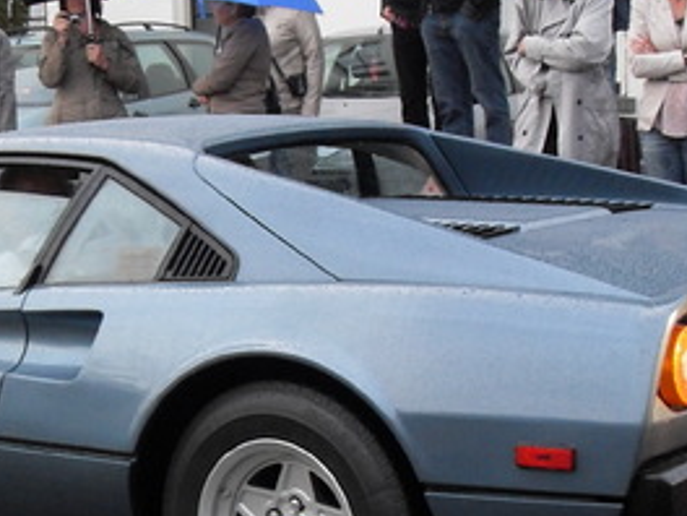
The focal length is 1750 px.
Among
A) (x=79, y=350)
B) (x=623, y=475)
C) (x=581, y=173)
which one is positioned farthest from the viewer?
(x=581, y=173)

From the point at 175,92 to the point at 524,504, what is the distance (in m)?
9.32

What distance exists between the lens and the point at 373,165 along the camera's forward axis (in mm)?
5334

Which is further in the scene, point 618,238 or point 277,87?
point 277,87

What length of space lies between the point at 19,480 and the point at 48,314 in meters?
0.44

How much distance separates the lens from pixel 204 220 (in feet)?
14.5

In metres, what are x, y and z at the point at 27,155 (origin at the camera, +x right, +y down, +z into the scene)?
(-0.89, -0.29, 4.86)

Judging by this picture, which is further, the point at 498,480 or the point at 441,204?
the point at 441,204

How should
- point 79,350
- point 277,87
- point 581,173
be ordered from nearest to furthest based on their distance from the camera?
point 79,350
point 581,173
point 277,87

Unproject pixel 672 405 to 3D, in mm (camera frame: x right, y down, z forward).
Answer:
(700, 315, 3806)

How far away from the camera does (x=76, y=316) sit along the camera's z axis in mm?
4485

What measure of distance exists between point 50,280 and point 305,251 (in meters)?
0.79

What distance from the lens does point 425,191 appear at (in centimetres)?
546

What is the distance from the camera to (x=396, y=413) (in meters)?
3.89

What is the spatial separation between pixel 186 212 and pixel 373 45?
31.3 feet

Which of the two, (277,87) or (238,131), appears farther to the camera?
(277,87)

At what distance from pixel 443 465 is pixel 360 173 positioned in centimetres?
158

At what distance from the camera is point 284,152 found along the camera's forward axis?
4904mm

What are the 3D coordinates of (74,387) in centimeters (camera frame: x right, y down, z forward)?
(-68, 33, 438)

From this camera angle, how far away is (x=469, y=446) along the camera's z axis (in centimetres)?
384

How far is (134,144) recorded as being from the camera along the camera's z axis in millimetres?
4696

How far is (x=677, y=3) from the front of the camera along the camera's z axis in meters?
8.31

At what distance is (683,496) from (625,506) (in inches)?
4.8
